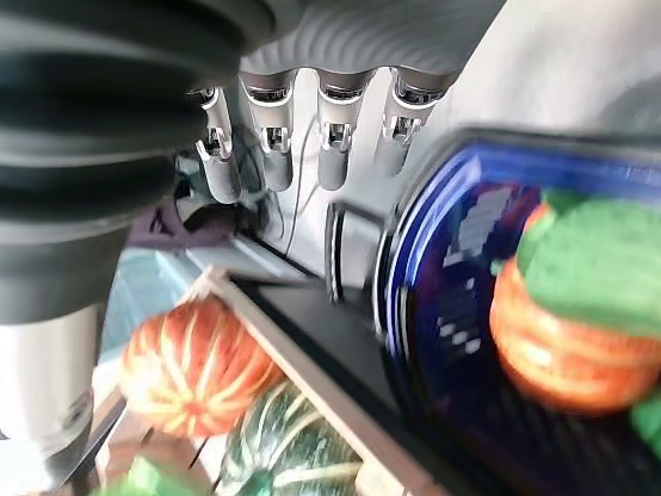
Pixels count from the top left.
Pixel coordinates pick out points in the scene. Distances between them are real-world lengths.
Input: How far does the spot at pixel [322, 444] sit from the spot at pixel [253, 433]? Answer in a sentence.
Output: distance from the spot at pixel [253, 433] to the spot at pixel [322, 444] is roughly 4.1 inches
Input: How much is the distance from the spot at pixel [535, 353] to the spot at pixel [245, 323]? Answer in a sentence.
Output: From the spot at pixel [535, 353] to the spot at pixel [245, 323] it is 13.7 inches.
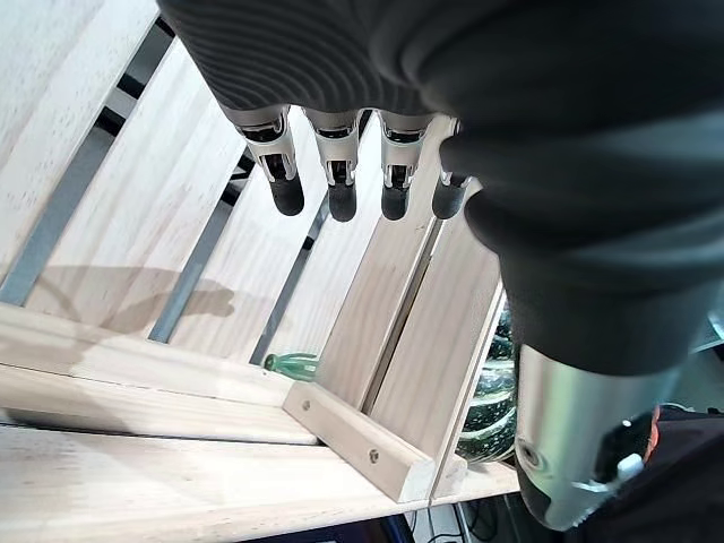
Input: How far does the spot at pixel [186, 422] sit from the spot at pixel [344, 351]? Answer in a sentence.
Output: distance from the spot at pixel [344, 351] to the spot at pixel [186, 422] is roughly 5.7 inches
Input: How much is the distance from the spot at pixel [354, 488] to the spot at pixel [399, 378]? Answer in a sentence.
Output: From the spot at pixel [354, 488] to the spot at pixel [399, 378] it is 3.3 inches.
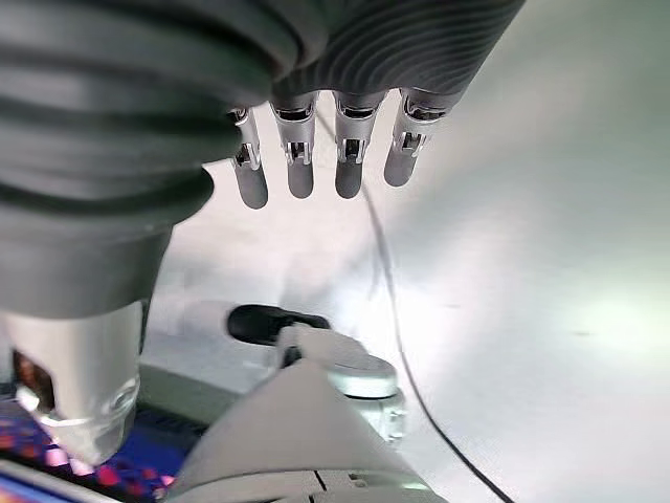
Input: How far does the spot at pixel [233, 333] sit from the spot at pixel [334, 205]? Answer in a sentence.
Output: distance from the spot at pixel [334, 205] to the spot at pixel [233, 333] is roughly 12.1 inches
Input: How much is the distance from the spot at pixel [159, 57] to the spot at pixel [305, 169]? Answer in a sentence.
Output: From the spot at pixel [159, 57] to the spot at pixel [305, 169] it is 5.2 inches.
